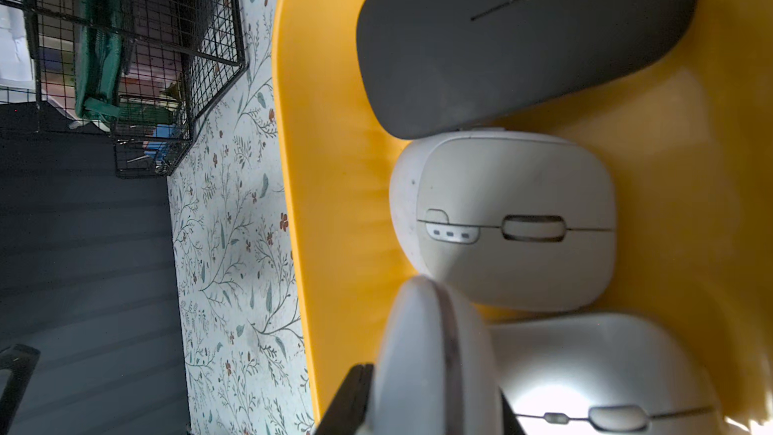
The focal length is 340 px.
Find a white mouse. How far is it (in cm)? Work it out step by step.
Position in the image: (501, 201)
Endpoints: (493, 305), (513, 131)
Span in pixels = sqrt((513 - 493)^2 + (305 - 131)^2) = 175 px
Actual span: about 5.8 cm
Depth = focal length * actual span / span in pixels = 340 * 5.8 / 175 = 11.3 cm
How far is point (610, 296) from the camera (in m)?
0.121
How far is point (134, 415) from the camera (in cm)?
56.2
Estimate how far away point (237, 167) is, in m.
0.378
